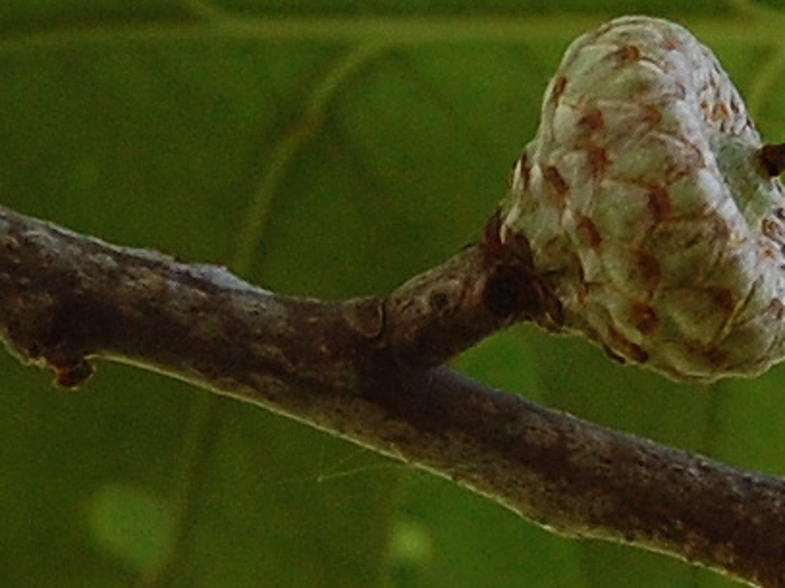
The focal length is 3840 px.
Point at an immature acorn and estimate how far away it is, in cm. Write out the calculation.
Location: (660, 209)
Edges: (585, 37), (733, 376)
Apparent size = sqrt((733 - 585)**2 + (376 - 37)**2) = 370 px
Physical size ~ 1.2 cm
Distance from the camera = focal length * physical size / apparent size = 3840 * 1.2 / 370 = 12.5 cm
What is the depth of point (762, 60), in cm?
15.6
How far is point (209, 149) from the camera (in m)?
0.16
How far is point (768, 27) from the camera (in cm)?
15.4
